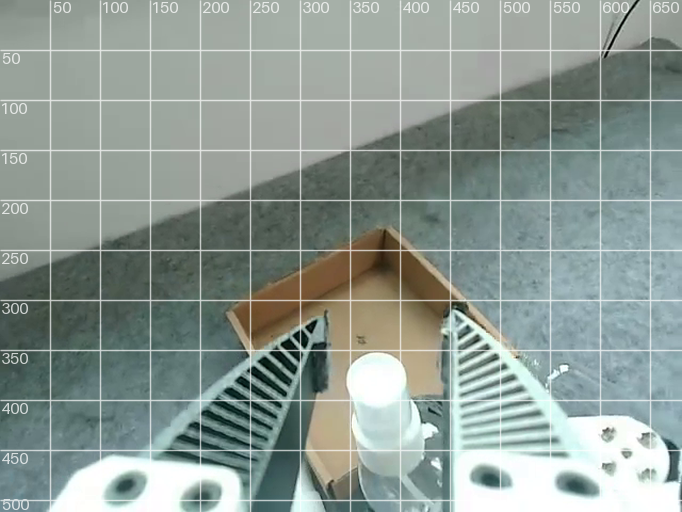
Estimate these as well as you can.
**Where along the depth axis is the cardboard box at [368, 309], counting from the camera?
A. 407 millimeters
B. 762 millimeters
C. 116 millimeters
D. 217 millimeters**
A

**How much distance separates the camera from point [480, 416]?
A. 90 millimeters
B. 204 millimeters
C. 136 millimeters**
A

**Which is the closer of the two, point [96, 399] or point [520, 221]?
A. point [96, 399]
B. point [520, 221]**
A

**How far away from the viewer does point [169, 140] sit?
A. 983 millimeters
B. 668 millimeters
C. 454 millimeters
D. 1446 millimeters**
C

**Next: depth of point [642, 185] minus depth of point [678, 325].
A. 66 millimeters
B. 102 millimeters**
B

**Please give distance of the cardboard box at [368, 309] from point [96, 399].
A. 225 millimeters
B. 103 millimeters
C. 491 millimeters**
A

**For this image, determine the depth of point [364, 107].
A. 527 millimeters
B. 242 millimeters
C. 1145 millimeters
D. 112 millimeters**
A

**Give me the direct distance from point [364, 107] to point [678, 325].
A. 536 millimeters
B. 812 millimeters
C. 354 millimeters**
C

